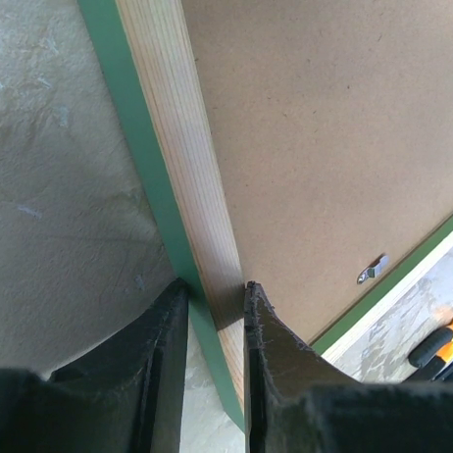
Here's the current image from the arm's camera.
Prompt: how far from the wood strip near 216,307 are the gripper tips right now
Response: approx. 0.8 centimetres

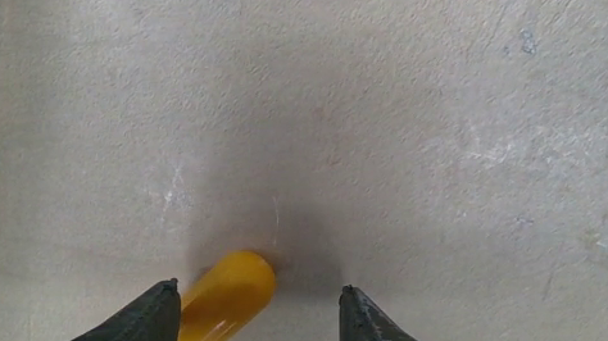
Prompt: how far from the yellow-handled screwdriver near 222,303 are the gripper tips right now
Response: approx. 1.0 centimetres

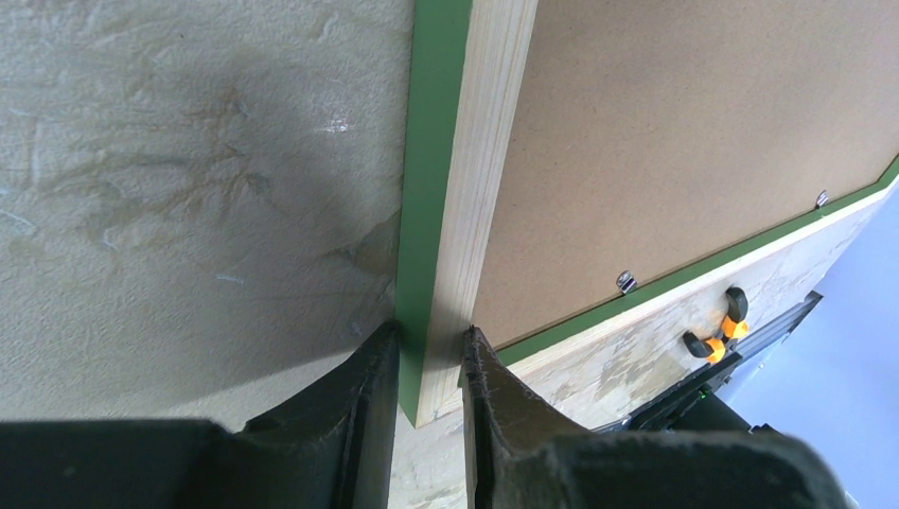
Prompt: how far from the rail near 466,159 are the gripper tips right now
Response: approx. 6.5 centimetres

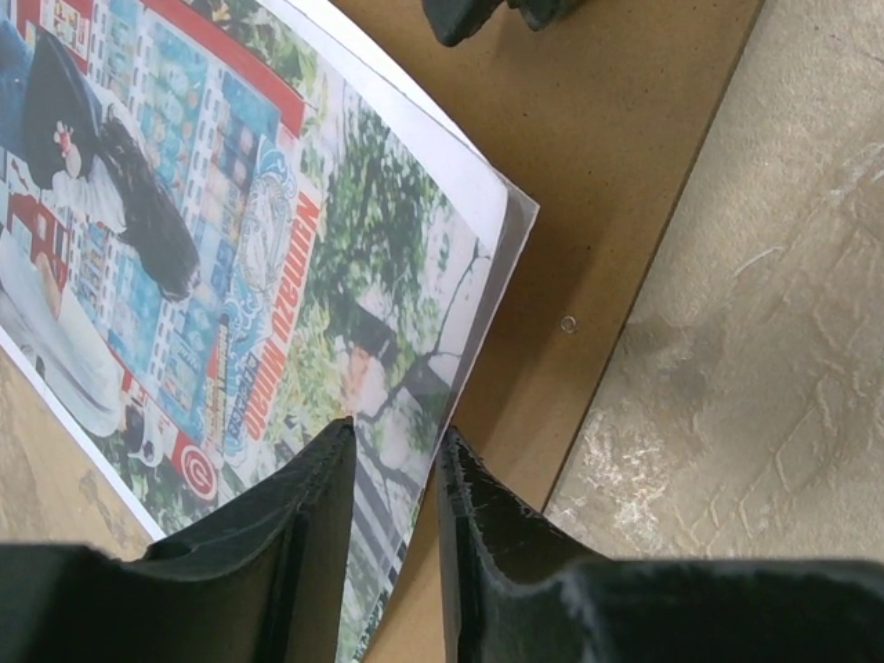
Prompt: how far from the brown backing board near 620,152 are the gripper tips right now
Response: approx. 8.8 centimetres

